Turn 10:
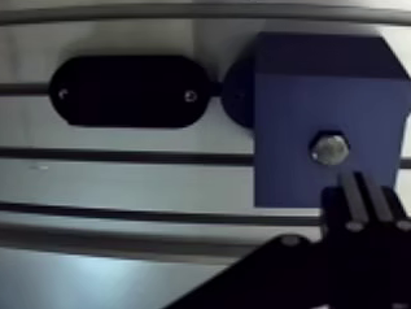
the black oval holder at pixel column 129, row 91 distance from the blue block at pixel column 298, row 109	11.4 centimeters
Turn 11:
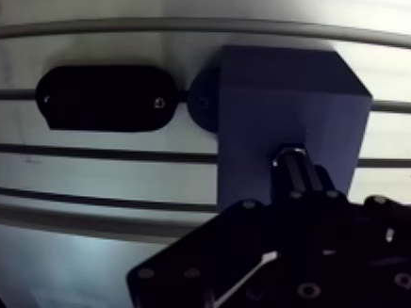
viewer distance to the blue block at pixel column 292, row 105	16.9 centimeters
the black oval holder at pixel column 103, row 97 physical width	4.5 centimeters
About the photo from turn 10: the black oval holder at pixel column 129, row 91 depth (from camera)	29.1 centimeters
